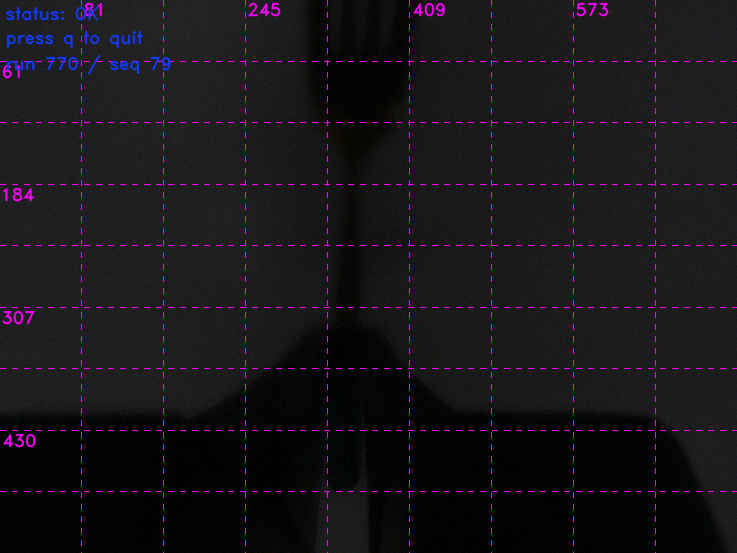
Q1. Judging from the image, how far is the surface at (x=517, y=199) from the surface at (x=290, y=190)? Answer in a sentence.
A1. My estimate is 8.6 cm.

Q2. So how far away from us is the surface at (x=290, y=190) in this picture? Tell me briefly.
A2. Approximately 16.4 cm.

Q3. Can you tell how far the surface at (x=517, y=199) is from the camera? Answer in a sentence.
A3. The surface at (x=517, y=199) sits about 17.2 cm away.

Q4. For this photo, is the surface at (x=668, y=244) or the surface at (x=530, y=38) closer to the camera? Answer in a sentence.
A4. The surface at (x=530, y=38) sits closer.

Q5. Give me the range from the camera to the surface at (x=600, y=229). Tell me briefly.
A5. About 18.1 cm.

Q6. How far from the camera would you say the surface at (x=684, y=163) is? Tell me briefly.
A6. Looks like 17.0 cm.

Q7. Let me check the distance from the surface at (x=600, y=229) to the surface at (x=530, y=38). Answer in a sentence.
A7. That's roughly 8.0 cm.

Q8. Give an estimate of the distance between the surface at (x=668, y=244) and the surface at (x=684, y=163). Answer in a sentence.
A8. They're about 3.5 cm apart.

